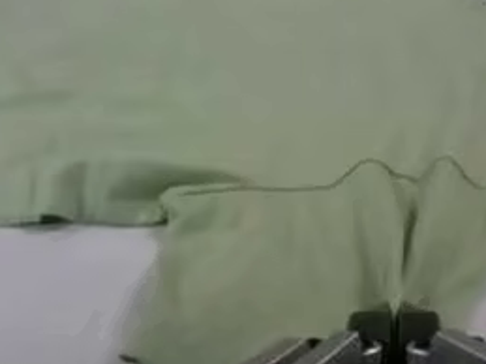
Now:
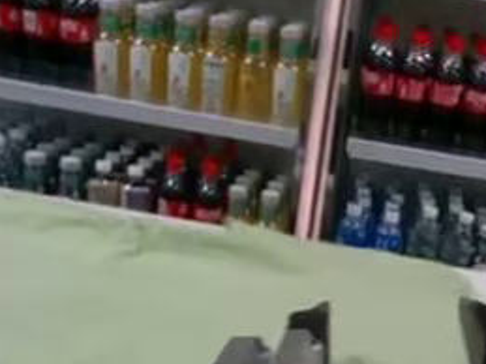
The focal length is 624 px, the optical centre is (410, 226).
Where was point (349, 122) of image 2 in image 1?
out of view
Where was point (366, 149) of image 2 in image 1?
out of view
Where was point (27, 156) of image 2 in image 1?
out of view
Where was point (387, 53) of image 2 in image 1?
out of view
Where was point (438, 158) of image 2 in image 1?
out of view
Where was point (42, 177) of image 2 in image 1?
hidden
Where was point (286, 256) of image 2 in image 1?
out of view
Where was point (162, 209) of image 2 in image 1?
hidden
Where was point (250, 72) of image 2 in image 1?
out of view
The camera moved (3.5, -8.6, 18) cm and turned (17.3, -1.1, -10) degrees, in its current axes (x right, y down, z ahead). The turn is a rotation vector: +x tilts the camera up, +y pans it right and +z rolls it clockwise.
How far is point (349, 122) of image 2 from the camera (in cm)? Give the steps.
Match in image 1: out of view, so can't triangulate
Estimated depth ≈ 126.8 cm
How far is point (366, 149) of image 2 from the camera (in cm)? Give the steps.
Match in image 1: out of view, so can't triangulate
Estimated depth ≈ 128.1 cm
